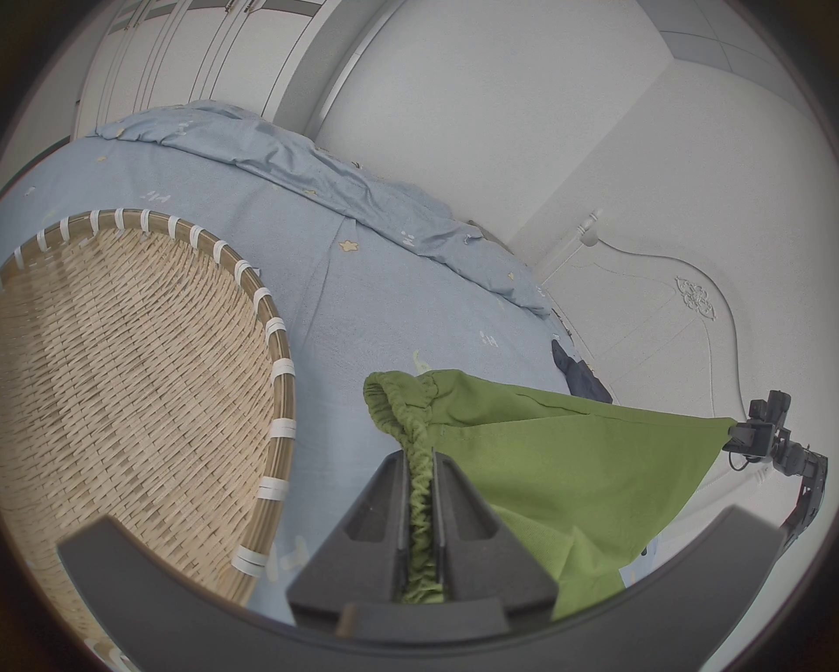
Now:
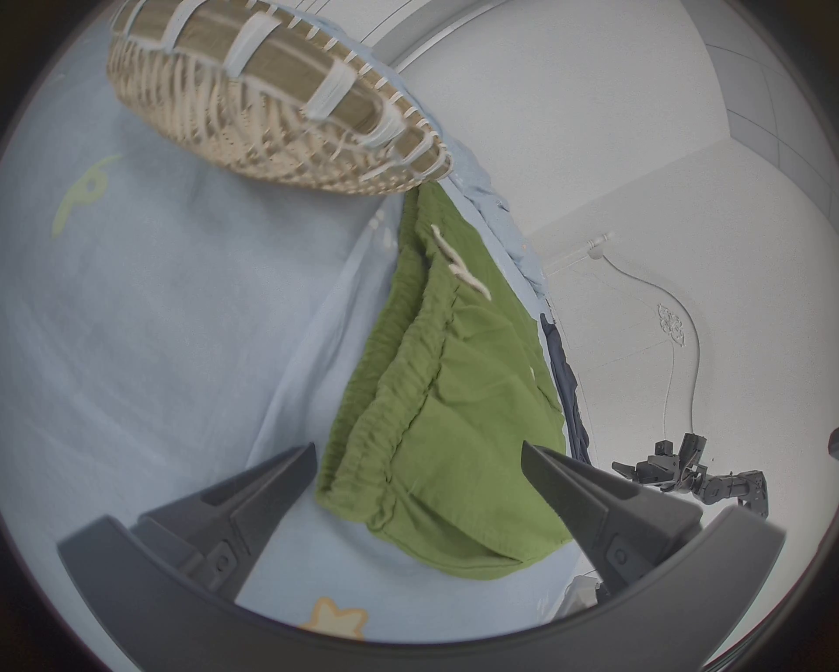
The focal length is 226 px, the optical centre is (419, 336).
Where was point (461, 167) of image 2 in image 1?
[404, 223]
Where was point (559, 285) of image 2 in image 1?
[562, 287]
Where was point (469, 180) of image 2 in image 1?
[420, 232]
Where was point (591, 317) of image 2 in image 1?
[608, 315]
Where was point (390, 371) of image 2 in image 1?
moved
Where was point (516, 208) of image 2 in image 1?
[491, 216]
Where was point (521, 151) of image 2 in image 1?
[476, 156]
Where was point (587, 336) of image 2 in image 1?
[610, 338]
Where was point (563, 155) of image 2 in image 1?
[520, 144]
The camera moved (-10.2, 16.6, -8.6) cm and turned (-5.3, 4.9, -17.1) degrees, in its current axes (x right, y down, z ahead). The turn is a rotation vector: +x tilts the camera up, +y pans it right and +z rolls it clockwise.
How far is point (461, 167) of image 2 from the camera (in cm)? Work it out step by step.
Same point in image 1: (404, 223)
Lens distortion: too large to triangulate
Estimated depth ~ 54.6 cm
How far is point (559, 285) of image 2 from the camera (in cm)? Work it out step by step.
Same point in image 1: (562, 287)
Lens distortion: too large to triangulate
Estimated depth ~ 122.3 cm
